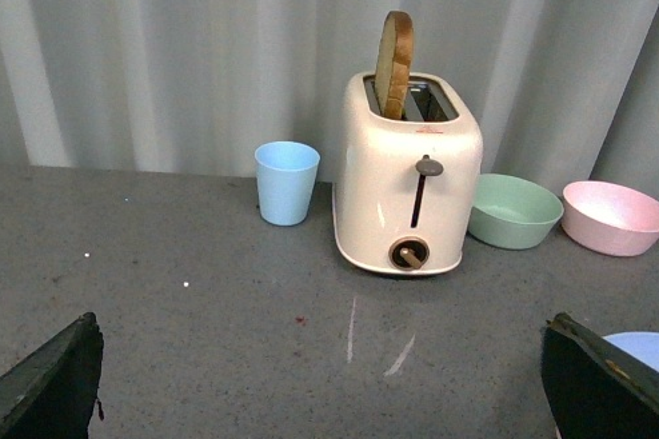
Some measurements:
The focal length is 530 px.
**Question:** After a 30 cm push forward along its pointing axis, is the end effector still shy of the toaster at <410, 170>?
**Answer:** Yes.

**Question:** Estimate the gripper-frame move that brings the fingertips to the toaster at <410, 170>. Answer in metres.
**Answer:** 0.121 m to the right, 0.139 m down and 0.378 m forward.

